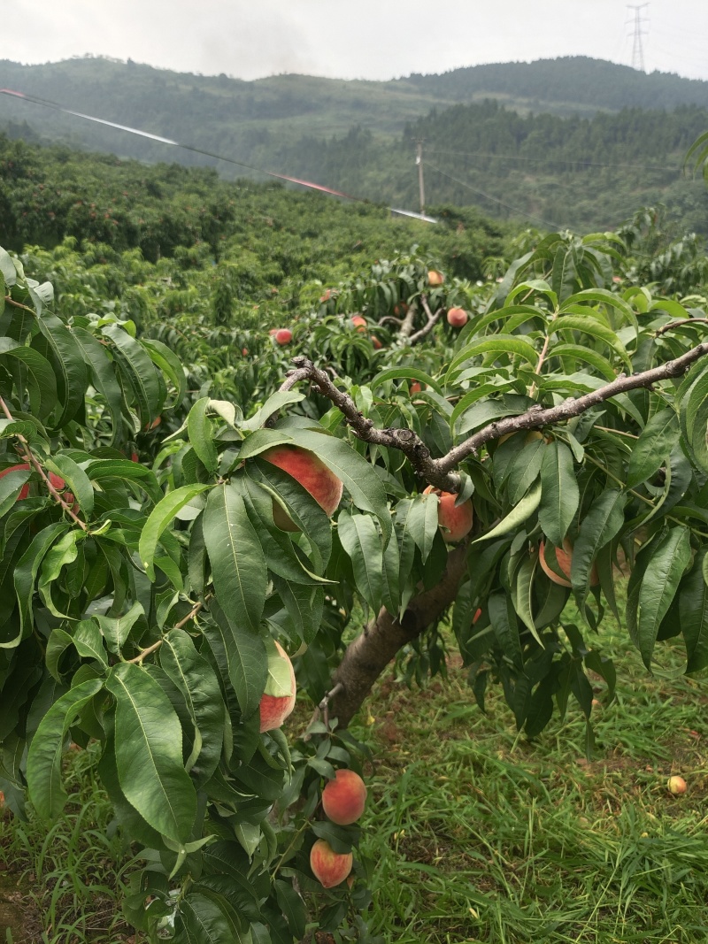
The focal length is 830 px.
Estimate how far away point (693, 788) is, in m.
1.73
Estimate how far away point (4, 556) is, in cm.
67.5
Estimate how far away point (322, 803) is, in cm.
123.1
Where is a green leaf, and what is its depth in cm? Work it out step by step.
Pixel: (151, 753)
Edge pixels: (125, 663), (175, 840)
Apparent size = sqrt((175 - 125)^2 + (840 - 663)^2) = 184 px
True size: about 12.3 cm
Distance from the camera = focal length * true size / apparent size = 830 * 12.3 / 184 = 55.5 cm
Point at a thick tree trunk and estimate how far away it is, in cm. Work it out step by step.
Pixel: (391, 640)
Edge pixels: (328, 712), (466, 548)
Apparent size = sqrt((466 - 328)^2 + (712 - 548)^2) = 214 px
True size: about 30.4 cm
Distance from the camera = focal length * true size / apparent size = 830 * 30.4 / 214 = 117.9 cm
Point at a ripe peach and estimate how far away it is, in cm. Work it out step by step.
Pixel: (277, 702)
Edge pixels: (272, 730), (284, 649)
Apparent size = sqrt((284 - 272)^2 + (730 - 649)^2) = 82 px
True size: about 7.0 cm
Distance from the camera = focal length * true size / apparent size = 830 * 7.0 / 82 = 70.9 cm
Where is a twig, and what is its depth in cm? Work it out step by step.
Pixel: (161, 641)
Edge pixels: (130, 663), (203, 603)
Apparent size = sqrt((203 - 130)^2 + (663 - 603)^2) = 94 px
True size: about 7.3 cm
Distance from the camera = focal length * true size / apparent size = 830 * 7.3 / 94 = 64.5 cm
